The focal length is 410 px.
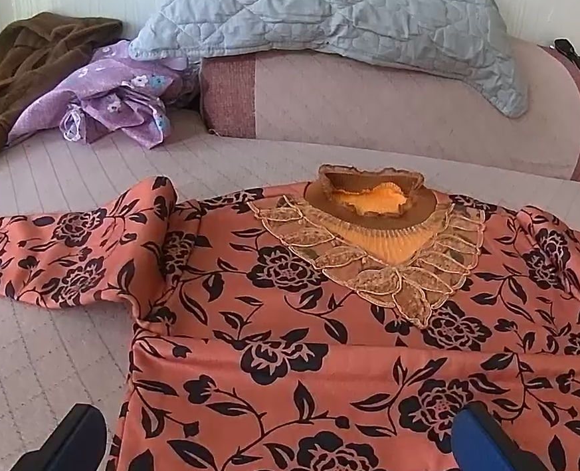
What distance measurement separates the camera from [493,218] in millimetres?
501

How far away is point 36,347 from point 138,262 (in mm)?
125

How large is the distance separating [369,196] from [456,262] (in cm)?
13.7

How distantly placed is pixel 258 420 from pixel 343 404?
6.6 cm

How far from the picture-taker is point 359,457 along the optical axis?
0.829 ft

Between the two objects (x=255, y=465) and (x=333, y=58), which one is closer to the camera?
(x=255, y=465)

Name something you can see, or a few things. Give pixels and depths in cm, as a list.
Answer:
- pink bolster (397, 111): 65.8 cm
- grey quilted blanket (331, 0): 54.3 cm

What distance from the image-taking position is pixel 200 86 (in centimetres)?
69.9

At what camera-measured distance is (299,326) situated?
351 mm

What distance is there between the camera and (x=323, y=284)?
1.288 ft

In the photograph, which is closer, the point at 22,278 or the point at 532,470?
the point at 532,470

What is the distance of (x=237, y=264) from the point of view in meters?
0.407

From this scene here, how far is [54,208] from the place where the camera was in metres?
0.477

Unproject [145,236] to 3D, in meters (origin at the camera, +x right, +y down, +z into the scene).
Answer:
(-0.132, -0.001, 0.360)

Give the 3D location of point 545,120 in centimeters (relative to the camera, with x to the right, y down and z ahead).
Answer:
(47.8, -23.1, 64.1)

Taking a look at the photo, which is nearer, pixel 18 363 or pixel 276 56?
pixel 18 363

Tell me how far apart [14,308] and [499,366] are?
0.459 m

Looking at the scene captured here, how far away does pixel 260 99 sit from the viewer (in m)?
0.664
